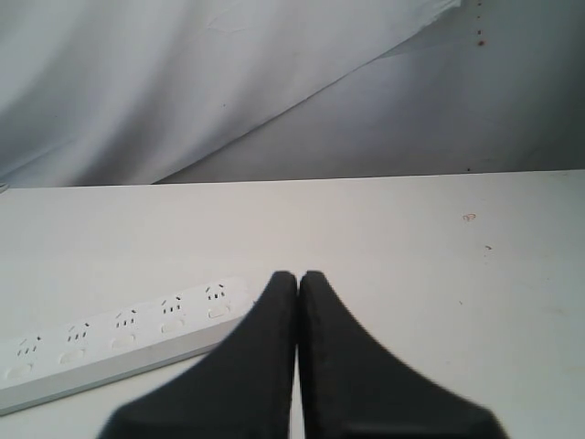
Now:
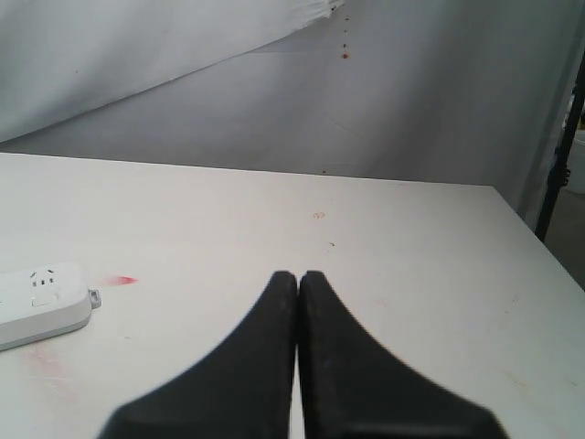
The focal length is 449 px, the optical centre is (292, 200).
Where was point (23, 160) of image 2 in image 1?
[189, 189]
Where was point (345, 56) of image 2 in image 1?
[481, 43]
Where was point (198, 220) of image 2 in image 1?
[343, 231]
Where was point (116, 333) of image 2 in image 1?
hidden
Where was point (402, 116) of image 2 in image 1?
[559, 97]
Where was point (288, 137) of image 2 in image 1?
[426, 138]
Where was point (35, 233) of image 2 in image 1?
[204, 252]
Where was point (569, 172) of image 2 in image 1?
out of view
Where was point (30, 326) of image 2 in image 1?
[209, 336]
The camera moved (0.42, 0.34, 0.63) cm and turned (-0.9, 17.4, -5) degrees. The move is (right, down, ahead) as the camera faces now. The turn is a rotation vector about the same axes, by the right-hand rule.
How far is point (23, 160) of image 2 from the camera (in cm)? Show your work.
Same point in image 1: (189, 189)
Lens distortion: small
Without the rotation = (189, 189) rotated by (0.9, -17.4, 5) degrees = (31, 163)
Disparity in x = 31 − 23 = 8 px, too small to triangulate
Depth by eye ≈ 67.3 cm
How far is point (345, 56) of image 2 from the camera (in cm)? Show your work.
Same point in image 1: (481, 43)
Lens distortion: small
Without the rotation = (481, 43) rotated by (0.9, -17.4, 5) degrees = (347, 58)
Disparity in x = 347 − 345 = 2 px, too small to triangulate
Depth by eye ≈ 86.5 cm
